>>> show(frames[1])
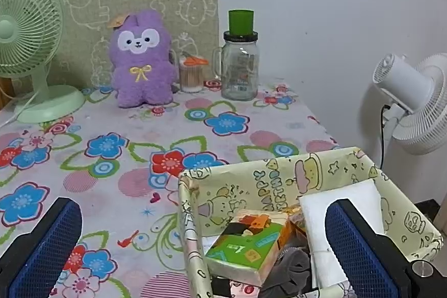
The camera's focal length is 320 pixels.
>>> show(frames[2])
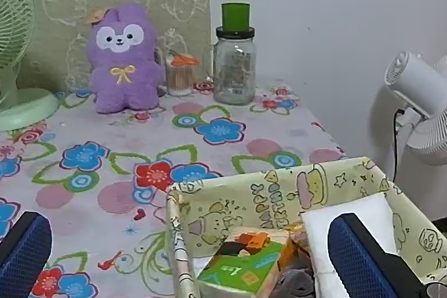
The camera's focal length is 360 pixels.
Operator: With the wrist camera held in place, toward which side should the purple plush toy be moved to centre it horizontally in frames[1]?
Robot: Right
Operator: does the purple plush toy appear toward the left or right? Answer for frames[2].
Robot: Left
